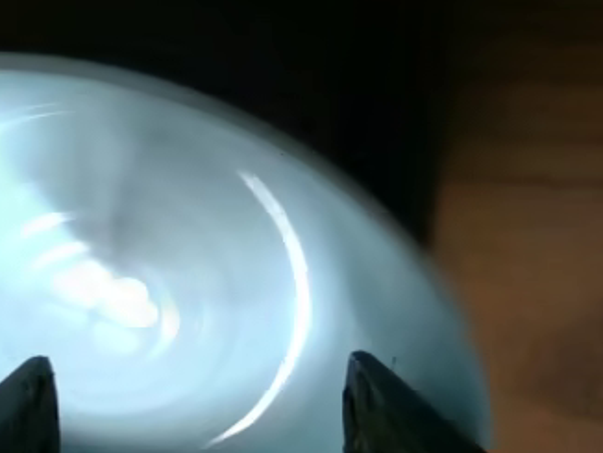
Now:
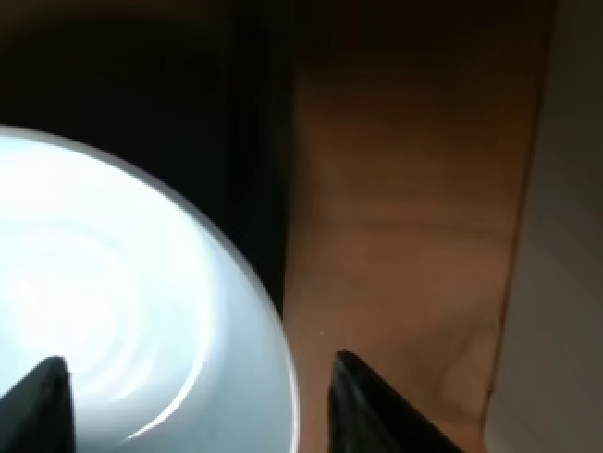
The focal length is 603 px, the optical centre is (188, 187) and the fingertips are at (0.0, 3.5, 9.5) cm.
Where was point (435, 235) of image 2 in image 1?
out of view
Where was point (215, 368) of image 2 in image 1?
[313, 367]
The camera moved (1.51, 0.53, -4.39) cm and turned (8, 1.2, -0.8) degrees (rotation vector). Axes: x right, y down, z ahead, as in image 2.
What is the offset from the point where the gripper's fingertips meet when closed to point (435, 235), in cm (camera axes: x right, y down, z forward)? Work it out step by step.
Same point in image 1: out of view, so can't triangulate
Depth ≈ 15.9 cm
Right of the camera = (x − centre x) × depth / focal length = (435 − 188) × 15.9 / 603 = 6.5 cm
Down from the camera = (y − centre y) × depth / focal length = (235 − 187) × 15.9 / 603 = 1.3 cm
Offset = (right, down, depth) − fingertips = (6.5, 1.3, 15.9) − (0.0, 3.5, 9.5) = (6.5, -2.2, 6.4) cm
Between the fingers? no
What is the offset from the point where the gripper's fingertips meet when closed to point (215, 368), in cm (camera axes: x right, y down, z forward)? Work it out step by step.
Same point in image 1: (313, 367)
Lens distortion: small
With the camera's turn undone = (313, 367) rotated by (-8, -1.2, 0.8) degrees = (303, 464)
Parallax in y = 464 − 368 = 96 px
Pixels from centre = 464 − 187 = 277 px
Depth = (focal length × move down − pixels from centre × move ahead) / parallax = (603 × 0.53 − 277 × (-4.39)) / 96 = (319.59 − (-1216.03)) / 96 = 1535.62 / 96 = 16.0 cm
Right of the camera = (x − centre x) × depth / focal length = (215 − 188) × 16.0 / 603 = 0.7 cm
Down from the camera = (y − centre y) × depth / focal length = (368 − 187) × 16.0 / 603 = 4.8 cm
Offset = (right, down, depth) − fingertips = (0.7, 4.8, 16.0) − (0.0, 3.5, 9.5) = (0.7, 1.3, 6.5) cm
Between the fingers? no
